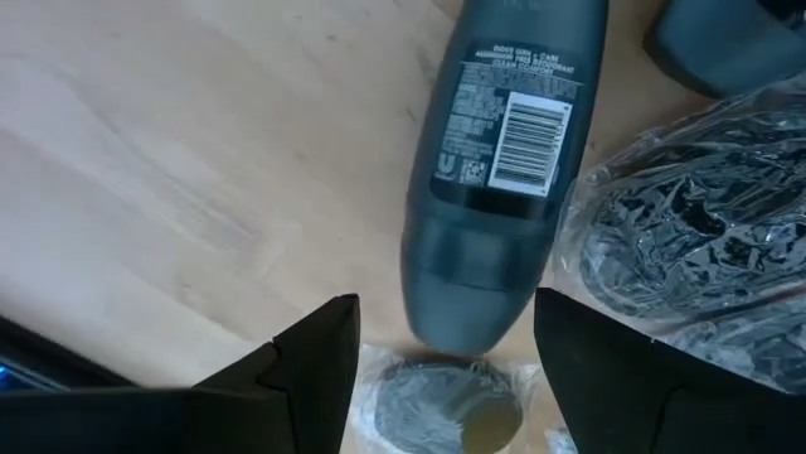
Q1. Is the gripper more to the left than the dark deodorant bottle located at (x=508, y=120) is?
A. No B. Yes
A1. B

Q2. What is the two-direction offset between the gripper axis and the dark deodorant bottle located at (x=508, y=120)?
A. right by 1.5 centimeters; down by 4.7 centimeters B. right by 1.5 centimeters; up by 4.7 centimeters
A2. B

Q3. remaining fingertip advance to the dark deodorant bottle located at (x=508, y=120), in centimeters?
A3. 0.8 centimeters

